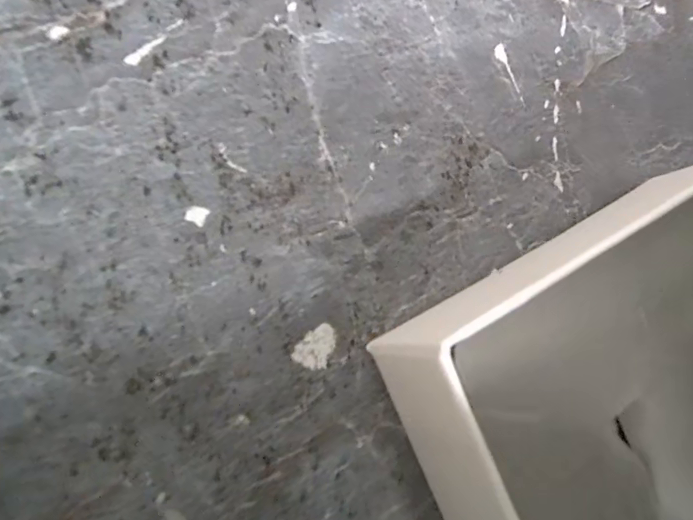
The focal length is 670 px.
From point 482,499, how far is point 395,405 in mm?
22

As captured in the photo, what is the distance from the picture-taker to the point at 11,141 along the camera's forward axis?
4.12 inches

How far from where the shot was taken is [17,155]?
105mm

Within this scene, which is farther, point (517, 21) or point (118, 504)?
point (517, 21)

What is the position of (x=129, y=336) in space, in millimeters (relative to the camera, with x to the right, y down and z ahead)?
(-31, 10, 106)

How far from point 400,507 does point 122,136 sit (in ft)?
0.235

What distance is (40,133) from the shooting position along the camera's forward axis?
10.6 cm

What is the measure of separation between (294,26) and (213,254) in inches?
1.58

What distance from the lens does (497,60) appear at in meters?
0.130

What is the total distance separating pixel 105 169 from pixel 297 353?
40mm

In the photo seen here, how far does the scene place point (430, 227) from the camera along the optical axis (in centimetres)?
12.2

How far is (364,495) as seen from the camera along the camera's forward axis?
0.114 m

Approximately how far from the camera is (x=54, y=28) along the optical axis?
0.353 ft

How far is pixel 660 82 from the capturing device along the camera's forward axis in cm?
14.2

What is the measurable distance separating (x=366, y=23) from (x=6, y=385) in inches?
3.09

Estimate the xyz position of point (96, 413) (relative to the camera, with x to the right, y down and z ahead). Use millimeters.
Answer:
(-35, 20, 104)

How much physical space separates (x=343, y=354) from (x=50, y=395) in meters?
0.043

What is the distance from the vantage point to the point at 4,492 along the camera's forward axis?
10.0 cm

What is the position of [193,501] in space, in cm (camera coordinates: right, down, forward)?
(-2.1, 3.3, 10.7)
